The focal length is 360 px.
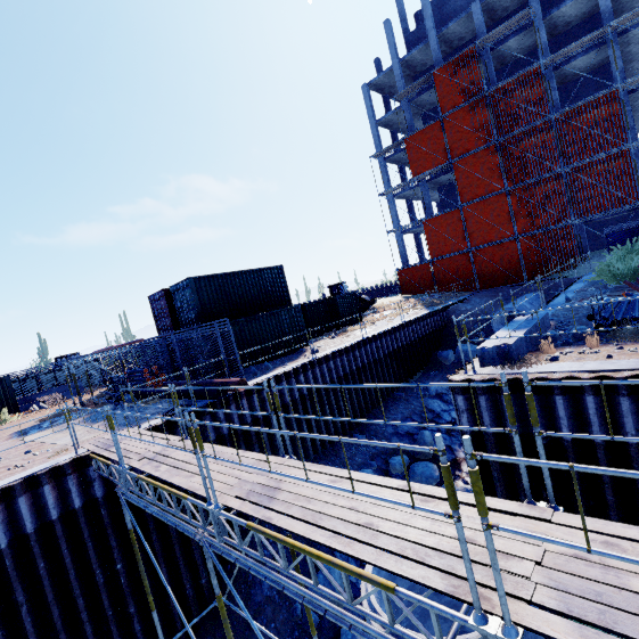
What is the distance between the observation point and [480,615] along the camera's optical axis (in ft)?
8.57

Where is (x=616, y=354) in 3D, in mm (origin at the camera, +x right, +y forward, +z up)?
(6171, 7360, -732)

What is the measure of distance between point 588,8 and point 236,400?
38620 mm

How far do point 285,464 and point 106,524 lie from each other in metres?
7.36

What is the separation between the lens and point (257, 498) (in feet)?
17.1

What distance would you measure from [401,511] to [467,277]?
32.5m

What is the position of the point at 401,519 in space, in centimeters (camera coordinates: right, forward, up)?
(89, 389, -216)

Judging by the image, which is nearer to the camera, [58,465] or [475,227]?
[58,465]

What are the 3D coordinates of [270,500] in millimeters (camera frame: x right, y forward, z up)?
(-664, 5051, -2496)

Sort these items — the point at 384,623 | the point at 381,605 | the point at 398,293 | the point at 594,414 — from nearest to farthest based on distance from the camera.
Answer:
the point at 384,623
the point at 594,414
the point at 381,605
the point at 398,293

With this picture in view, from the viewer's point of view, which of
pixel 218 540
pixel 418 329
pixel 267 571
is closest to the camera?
pixel 267 571

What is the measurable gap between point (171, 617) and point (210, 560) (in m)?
7.83

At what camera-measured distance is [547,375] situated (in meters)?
7.28

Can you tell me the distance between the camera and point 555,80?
92.0 feet

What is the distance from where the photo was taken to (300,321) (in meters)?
21.2

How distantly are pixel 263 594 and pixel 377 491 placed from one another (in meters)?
10.0

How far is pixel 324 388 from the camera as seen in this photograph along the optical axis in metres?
16.8

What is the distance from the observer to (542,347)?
8631 mm

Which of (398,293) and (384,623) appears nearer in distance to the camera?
(384,623)

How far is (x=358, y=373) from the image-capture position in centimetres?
1861

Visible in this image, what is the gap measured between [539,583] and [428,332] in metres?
22.3

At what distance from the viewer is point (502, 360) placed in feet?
28.2

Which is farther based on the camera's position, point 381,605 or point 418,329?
point 418,329
